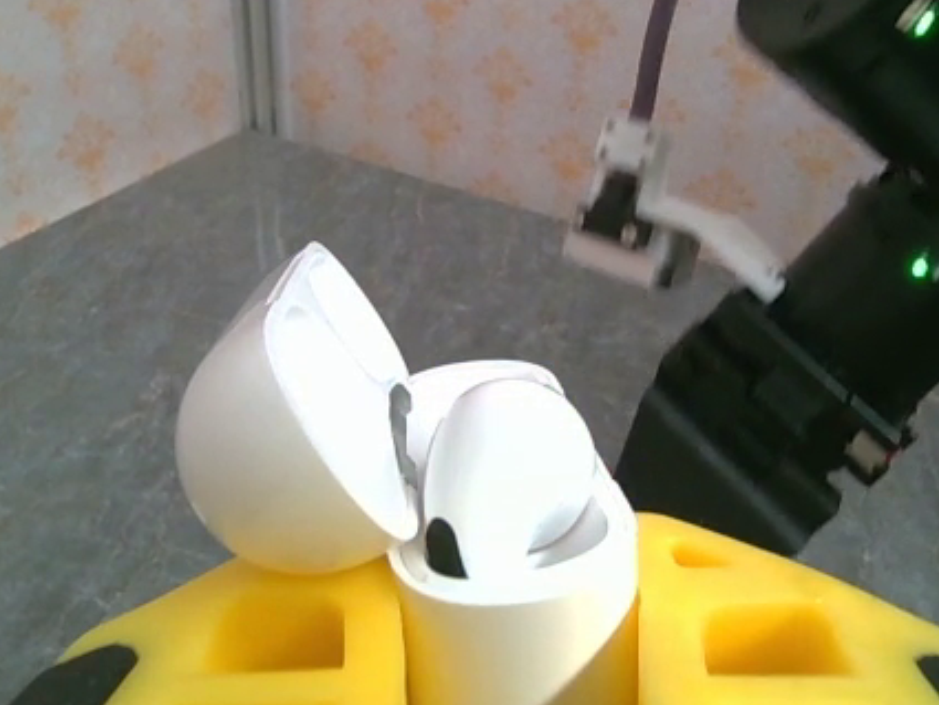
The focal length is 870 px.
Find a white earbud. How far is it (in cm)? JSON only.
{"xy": [511, 463], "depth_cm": 7.2}
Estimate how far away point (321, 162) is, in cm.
82.4
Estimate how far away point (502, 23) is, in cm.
77.4
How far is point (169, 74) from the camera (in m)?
0.803
